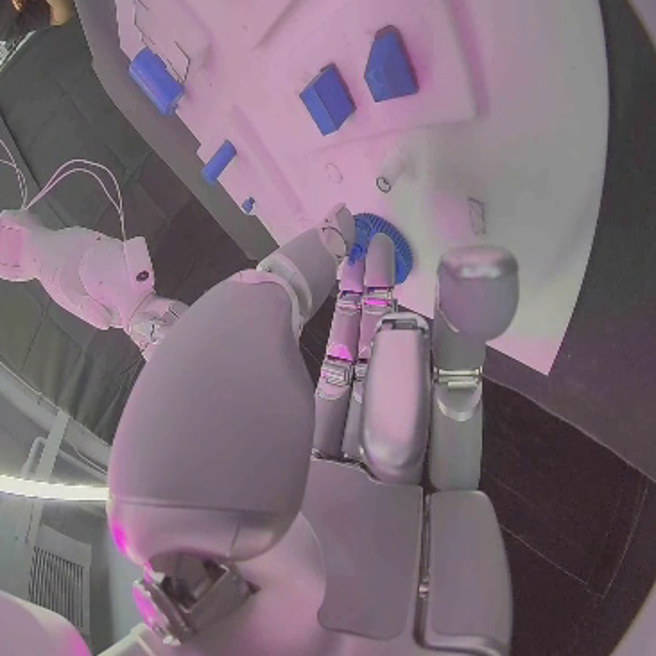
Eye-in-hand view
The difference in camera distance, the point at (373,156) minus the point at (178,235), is -38.6 inches.
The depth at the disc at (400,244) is 6.4 inches.
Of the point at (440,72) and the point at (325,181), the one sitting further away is the point at (325,181).
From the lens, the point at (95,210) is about 30.2 inches away.
